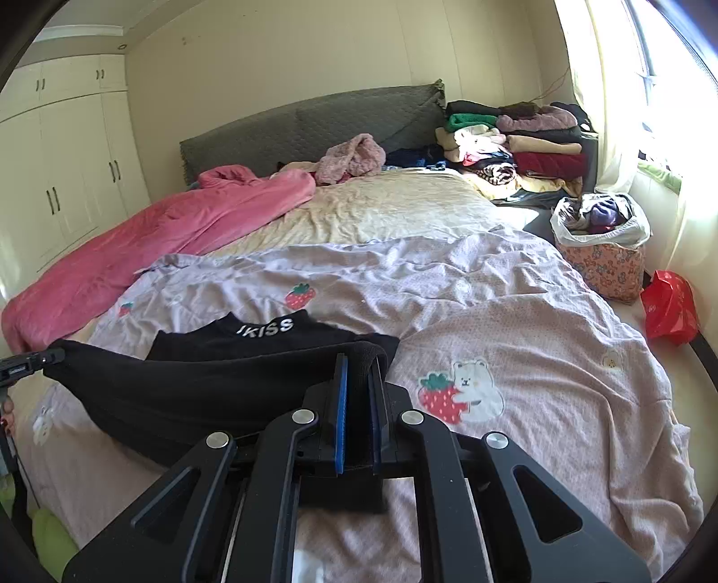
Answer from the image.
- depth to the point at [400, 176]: 138 cm
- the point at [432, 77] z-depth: 161 cm
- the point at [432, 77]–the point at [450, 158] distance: 87 cm
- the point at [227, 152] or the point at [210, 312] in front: the point at [210, 312]
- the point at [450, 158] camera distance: 149 cm
